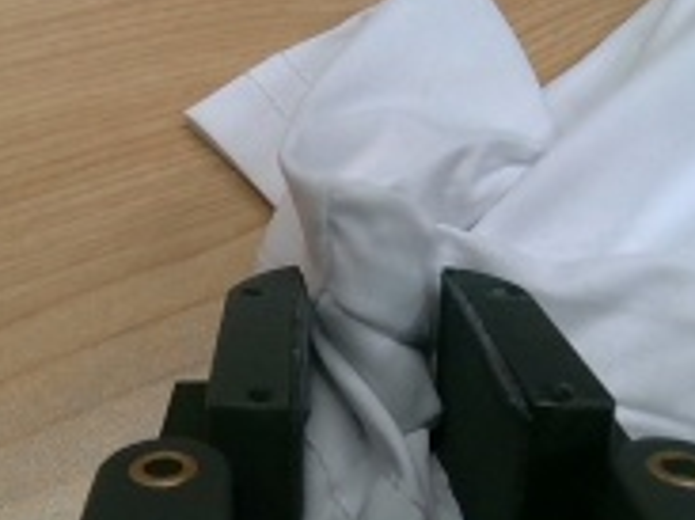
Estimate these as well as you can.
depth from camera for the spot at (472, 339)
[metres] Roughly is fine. 0.09m
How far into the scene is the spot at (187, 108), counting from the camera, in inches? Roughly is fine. 6in
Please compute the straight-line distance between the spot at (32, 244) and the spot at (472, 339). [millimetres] 74mm
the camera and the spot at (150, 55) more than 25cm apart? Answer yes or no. No
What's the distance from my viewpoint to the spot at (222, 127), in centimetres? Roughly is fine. 14cm
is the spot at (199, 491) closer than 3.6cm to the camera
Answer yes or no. No
